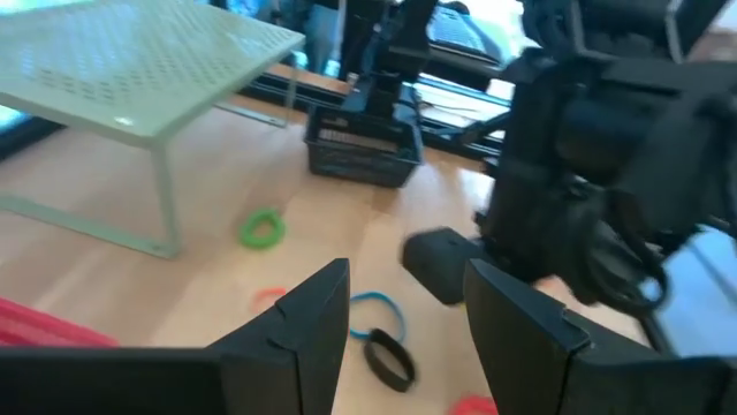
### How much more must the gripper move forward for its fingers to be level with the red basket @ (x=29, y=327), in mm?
Roughly 88 millimeters.

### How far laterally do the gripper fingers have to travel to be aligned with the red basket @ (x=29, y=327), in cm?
21.7 centimeters left.

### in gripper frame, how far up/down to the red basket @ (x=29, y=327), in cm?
8.6 centimeters down.

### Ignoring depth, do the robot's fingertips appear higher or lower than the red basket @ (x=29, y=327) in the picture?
Higher.

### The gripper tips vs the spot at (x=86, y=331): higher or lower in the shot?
Higher.

